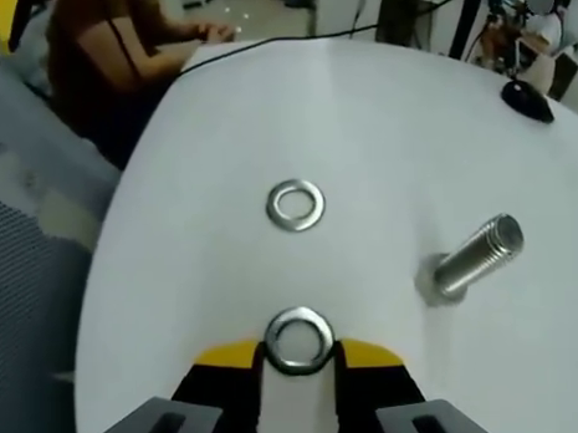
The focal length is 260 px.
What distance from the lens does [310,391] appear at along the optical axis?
0.357 ft

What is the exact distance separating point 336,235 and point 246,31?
2816 millimetres

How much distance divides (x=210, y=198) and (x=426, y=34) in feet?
7.112

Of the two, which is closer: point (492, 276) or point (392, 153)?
point (492, 276)

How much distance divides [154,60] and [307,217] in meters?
0.478

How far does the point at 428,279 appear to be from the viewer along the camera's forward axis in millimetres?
135

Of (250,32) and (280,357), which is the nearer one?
(280,357)

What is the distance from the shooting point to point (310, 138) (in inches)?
7.64

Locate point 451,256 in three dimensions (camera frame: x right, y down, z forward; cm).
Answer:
(8.0, 1.9, 11.1)

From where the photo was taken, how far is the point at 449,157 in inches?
7.21

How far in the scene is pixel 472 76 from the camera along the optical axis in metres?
0.265

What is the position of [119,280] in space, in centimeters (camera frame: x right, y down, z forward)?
(-11.0, 4.0, 14.2)

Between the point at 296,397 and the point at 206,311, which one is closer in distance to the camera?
the point at 296,397

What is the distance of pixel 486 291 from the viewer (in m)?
0.127

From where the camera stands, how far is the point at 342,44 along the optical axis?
28.8 cm

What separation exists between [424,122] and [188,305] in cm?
23.3

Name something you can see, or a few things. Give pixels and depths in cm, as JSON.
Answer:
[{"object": "washer", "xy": [300, 340], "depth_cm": 12.3}]

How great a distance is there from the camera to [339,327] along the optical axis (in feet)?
0.411
